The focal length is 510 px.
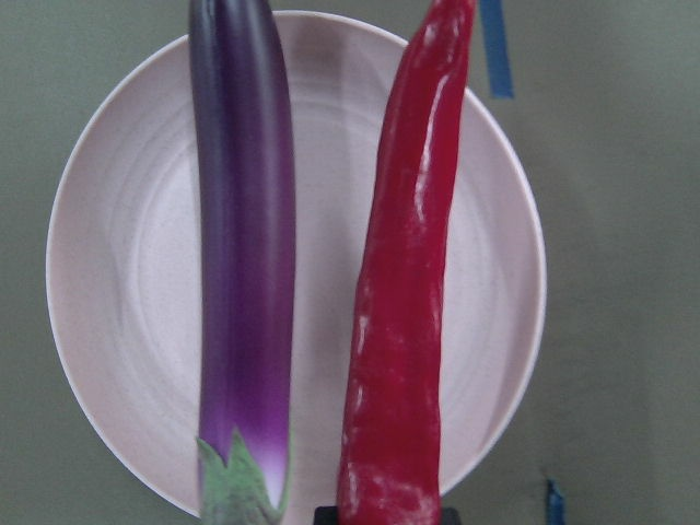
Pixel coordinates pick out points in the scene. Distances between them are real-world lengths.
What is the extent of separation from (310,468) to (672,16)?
0.257 meters

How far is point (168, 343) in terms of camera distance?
252 mm

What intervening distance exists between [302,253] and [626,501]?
17.8 centimetres

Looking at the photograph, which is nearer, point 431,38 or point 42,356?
point 431,38

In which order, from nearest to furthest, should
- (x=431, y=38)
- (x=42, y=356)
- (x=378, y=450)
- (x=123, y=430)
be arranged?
(x=378, y=450)
(x=431, y=38)
(x=123, y=430)
(x=42, y=356)

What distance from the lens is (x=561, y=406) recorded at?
22.1 centimetres

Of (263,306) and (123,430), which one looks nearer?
(263,306)

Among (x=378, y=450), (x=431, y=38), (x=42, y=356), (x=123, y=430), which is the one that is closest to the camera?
(x=378, y=450)

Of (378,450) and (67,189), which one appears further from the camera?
(67,189)

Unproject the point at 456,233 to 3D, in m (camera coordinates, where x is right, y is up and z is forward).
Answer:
(0.047, 0.014, 0.226)

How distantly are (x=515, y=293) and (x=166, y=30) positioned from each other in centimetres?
22.1

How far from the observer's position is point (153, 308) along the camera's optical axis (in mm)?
254

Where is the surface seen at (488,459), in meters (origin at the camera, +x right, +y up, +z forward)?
(0.062, -0.087, 0.228)

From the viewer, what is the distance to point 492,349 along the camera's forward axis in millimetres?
217

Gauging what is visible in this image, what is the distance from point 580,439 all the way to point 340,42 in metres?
0.199

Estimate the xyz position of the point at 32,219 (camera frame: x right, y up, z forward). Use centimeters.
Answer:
(-17.8, 2.6, 28.4)

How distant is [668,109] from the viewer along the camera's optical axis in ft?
0.708

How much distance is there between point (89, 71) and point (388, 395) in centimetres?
24.7

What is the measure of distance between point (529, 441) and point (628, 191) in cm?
11.6

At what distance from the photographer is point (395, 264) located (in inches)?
6.15

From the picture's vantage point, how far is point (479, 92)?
23.1 centimetres

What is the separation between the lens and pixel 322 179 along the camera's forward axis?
0.241m

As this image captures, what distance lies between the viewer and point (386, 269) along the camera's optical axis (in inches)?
6.16
